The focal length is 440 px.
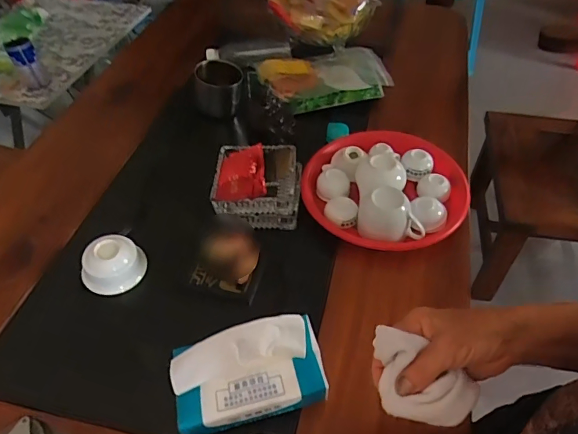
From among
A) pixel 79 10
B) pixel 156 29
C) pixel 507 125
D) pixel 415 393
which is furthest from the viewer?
pixel 79 10

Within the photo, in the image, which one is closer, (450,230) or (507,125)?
(450,230)

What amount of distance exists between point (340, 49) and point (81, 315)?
709 mm

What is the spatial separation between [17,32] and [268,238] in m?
1.120

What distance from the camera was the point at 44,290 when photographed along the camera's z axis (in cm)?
63.6

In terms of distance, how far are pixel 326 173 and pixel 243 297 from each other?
0.754 feet

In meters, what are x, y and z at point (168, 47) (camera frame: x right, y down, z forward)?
(-0.258, -0.364, 0.975)

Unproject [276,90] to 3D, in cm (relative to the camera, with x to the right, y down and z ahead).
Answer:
(-2.3, -24.6, 87.1)

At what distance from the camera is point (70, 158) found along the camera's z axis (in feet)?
2.704

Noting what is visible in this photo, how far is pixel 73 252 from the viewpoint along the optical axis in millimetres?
663

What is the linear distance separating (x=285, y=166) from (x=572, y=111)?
2.397m

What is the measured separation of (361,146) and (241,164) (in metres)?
0.217

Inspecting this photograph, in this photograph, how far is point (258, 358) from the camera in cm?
47.6

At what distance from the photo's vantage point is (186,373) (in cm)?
47.1

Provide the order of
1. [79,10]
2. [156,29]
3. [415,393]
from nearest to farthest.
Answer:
[415,393], [156,29], [79,10]

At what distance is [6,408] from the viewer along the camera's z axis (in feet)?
1.734

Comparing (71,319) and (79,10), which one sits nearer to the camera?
(71,319)

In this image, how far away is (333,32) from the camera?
896 millimetres

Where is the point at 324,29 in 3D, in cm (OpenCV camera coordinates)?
(7.2, -37.8, 89.3)

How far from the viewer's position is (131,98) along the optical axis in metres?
0.918

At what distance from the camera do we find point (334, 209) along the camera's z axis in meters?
0.665

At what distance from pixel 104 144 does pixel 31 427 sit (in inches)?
21.68

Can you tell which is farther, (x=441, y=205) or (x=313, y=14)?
(x=313, y=14)
